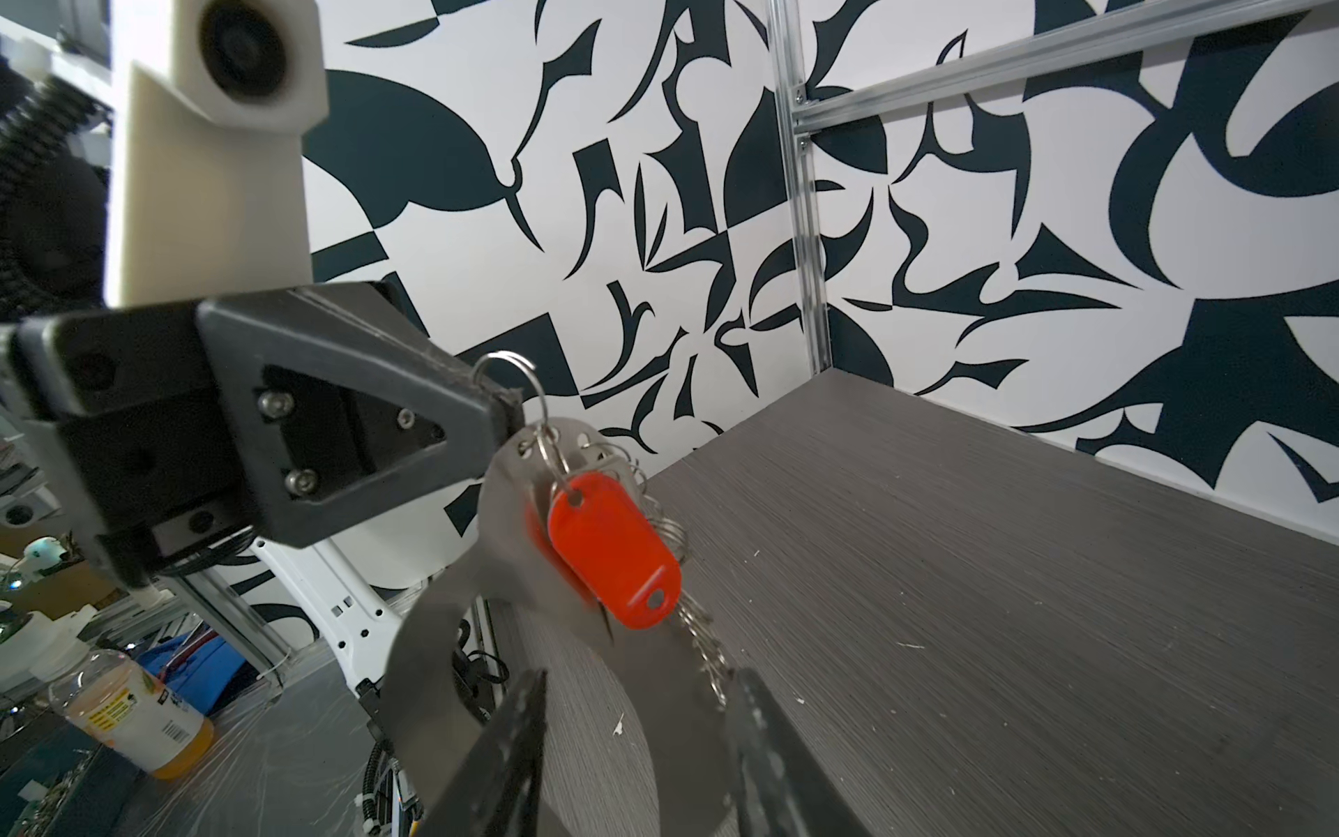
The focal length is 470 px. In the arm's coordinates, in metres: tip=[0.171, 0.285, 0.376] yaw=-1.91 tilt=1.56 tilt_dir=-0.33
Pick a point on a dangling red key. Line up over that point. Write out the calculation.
Dangling red key: at (607, 542)
Going straight down, the gripper lands at: (682, 796)
Error right in the picture: about 0.000 m
Error up in the picture: about 0.021 m
Picture right, in the arm's axes = (cos(yaw), sin(yaw)) = (cos(-1.91), sin(-1.91)) = (-0.333, -0.943)
Picture up, in the arm's axes = (-sin(yaw), cos(yaw)) = (0.943, -0.333)
Move = error right * picture right + error up * picture up = 0.000 * (-0.333, -0.943) + 0.021 * (0.943, -0.333) = (0.020, -0.007) m
New position = tip + move = (0.171, 0.285) + (0.020, -0.007) = (0.191, 0.278) m
Length of the move = sqrt(0.020^2 + (-0.007)^2) = 0.021 m
Already lined up (within 0.02 m)? 0.021 >= 0.02, so no
